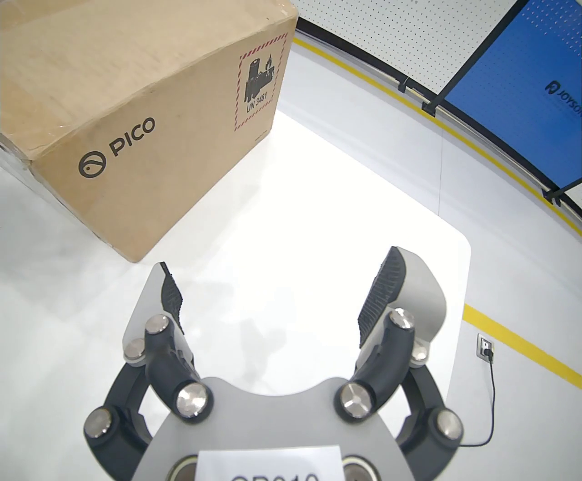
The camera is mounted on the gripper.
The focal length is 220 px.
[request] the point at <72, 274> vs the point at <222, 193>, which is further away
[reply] The point at <222, 193>
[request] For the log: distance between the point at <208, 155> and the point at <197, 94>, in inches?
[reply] 3.0 inches
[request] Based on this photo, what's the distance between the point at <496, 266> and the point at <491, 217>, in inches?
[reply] 14.8 inches
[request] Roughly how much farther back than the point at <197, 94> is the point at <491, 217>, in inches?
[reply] 48.7 inches
